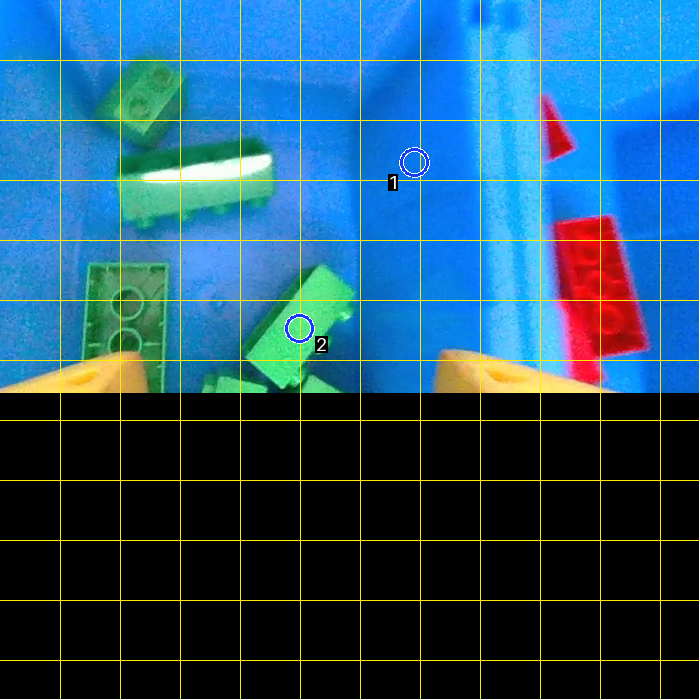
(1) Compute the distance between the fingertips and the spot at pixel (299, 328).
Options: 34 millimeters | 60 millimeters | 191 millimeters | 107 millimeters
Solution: 107 millimeters
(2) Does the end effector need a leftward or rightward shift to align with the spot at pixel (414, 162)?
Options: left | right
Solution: right
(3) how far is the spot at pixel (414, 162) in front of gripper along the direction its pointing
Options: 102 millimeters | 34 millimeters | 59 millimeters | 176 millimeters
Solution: 102 millimeters
